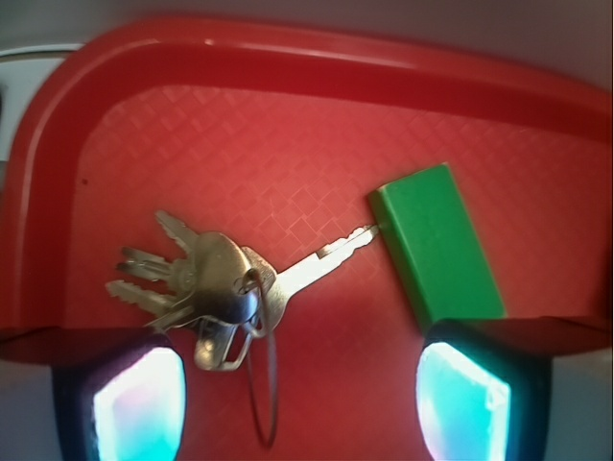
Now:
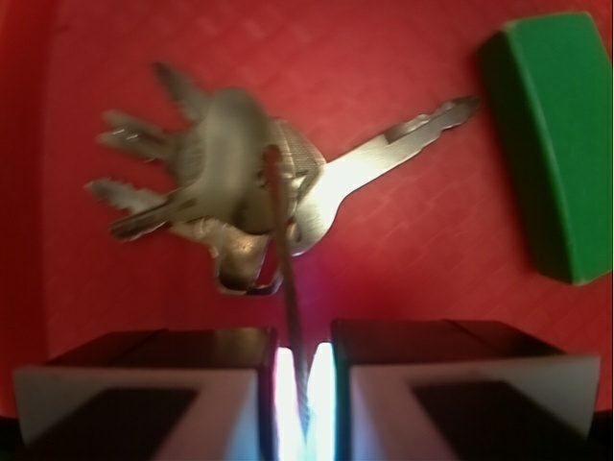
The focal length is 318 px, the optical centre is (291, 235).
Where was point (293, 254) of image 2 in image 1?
[255, 337]
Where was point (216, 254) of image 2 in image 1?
[196, 342]
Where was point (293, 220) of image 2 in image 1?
[256, 314]
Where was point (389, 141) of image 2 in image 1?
[319, 258]
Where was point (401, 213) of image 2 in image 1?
[327, 304]
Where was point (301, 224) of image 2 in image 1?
[262, 316]
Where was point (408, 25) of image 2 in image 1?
[324, 181]
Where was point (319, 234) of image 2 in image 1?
[275, 323]
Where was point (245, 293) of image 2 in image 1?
[216, 368]
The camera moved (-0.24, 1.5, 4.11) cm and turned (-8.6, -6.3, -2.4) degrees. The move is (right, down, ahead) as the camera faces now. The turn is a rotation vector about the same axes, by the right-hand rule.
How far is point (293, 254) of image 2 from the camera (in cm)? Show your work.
Match in image 1: (255, 337)
Lens distortion: small
With the camera's turn undone = (255, 337) rotated by (8.6, 6.3, 2.4) degrees = (288, 285)
Parallax in y = 285 - 254 = 31 px
Pixels from centre = 285 - 235 = 50 px
Depth = (focal length * move down - pixels from centre * move ahead) / parallax = (318 * 1.5 - 50 * 4.11) / 31 = (477 - 205.5) / 31 = 271.5 / 31 = 8.8 cm
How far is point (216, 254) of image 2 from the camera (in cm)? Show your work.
Match in image 1: (196, 342)
Lens distortion: small
With the camera's turn undone = (196, 342) rotated by (8.6, 6.3, 2.4) degrees = (233, 286)
Parallax in y = 286 - 254 = 32 px
Pixels from centre = 286 - 235 = 51 px
Depth = (focal length * move down - pixels from centre * move ahead) / parallax = (318 * 1.5 - 51 * 4.11) / 32 = (477 - 209.61) / 32 = 267.39 / 32 = 8.4 cm
